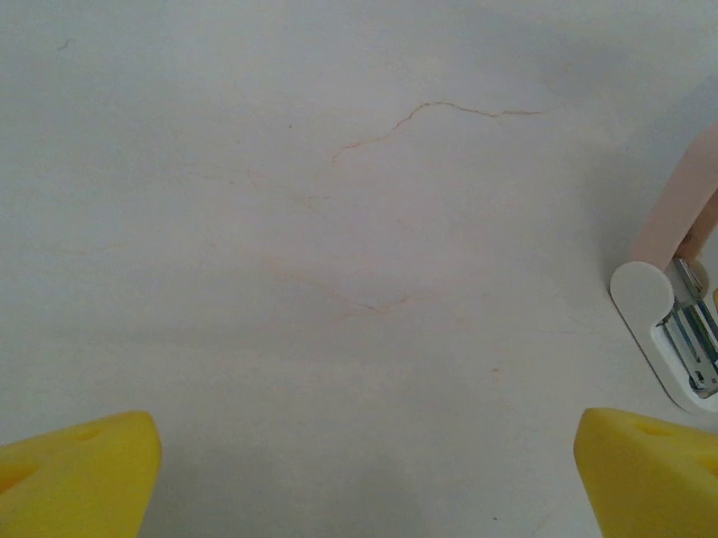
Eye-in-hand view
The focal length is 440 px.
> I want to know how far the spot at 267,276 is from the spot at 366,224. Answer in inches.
1.8
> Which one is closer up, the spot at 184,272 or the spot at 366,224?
spot at 184,272
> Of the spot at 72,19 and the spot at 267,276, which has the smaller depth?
spot at 267,276
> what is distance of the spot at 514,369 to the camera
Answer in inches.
6.5
